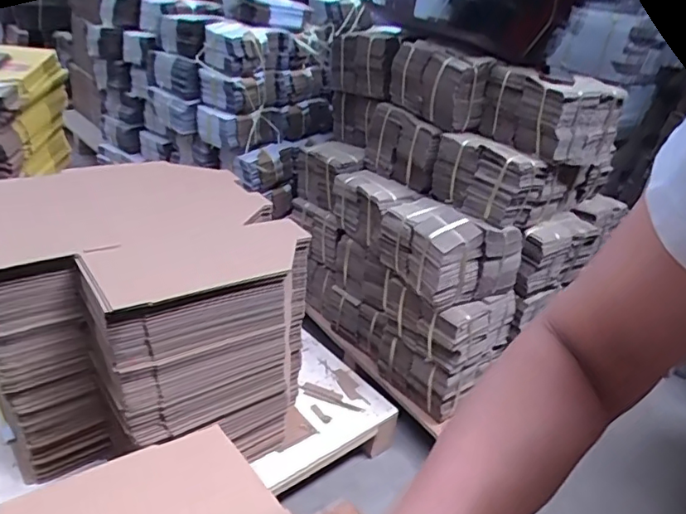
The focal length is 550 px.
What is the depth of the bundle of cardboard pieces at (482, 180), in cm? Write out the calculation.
Endpoints: (436, 158), (536, 202)
Real size ≈ 27.7 cm
Size in pixels = sqrt((536 - 436)^2 + (202 - 158)^2) = 109 px
Distance from the camera = focal length * real size / size in pixels = 550 * 27.7 / 109 = 139.8 cm
